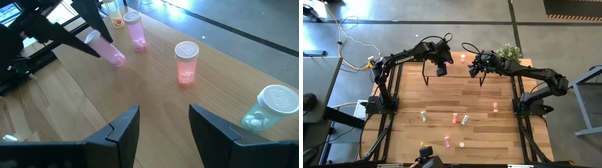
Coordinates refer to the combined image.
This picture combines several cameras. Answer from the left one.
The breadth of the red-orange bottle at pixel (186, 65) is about 1 inch.
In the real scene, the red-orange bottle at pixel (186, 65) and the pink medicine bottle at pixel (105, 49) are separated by 5 inches, point to point.
